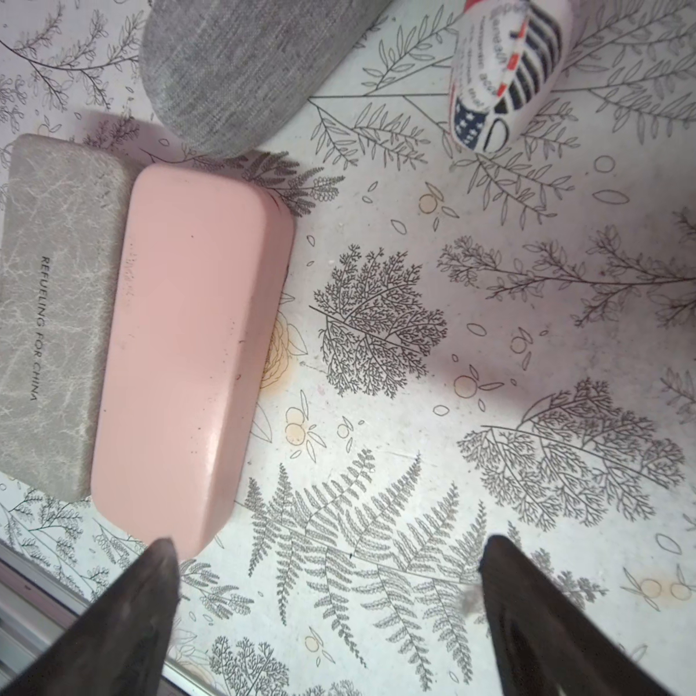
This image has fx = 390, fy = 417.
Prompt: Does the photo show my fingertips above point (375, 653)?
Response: yes

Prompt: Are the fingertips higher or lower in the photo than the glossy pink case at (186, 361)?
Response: lower

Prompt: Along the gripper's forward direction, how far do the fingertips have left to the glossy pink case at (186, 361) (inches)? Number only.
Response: 3.4

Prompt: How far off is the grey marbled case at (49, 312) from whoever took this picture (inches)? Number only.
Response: 7.8

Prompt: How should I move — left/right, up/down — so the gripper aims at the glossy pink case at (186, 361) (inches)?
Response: left: 2.5 and up: 0.2

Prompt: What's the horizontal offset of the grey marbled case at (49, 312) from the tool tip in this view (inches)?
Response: left: 5.6

